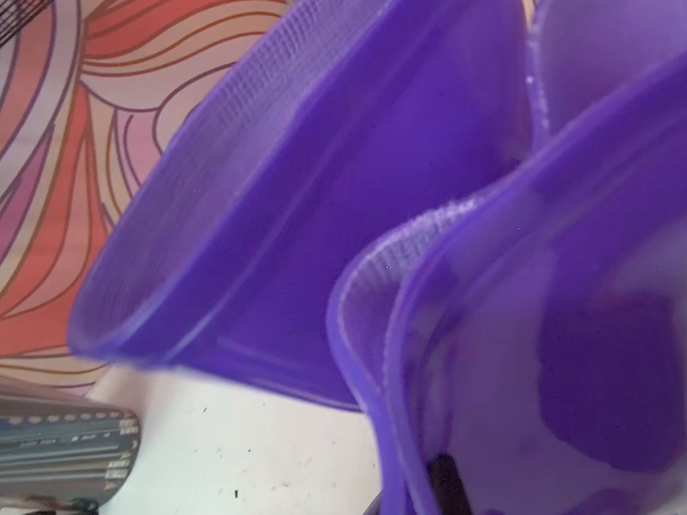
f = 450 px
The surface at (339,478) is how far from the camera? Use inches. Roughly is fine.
14 inches
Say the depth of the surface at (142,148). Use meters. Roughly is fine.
0.57 meters
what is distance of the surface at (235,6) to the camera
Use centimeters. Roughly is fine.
57 centimeters
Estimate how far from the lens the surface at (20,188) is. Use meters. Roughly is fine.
0.51 meters
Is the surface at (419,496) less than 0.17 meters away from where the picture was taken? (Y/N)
Y
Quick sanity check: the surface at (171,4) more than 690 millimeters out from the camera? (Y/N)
N
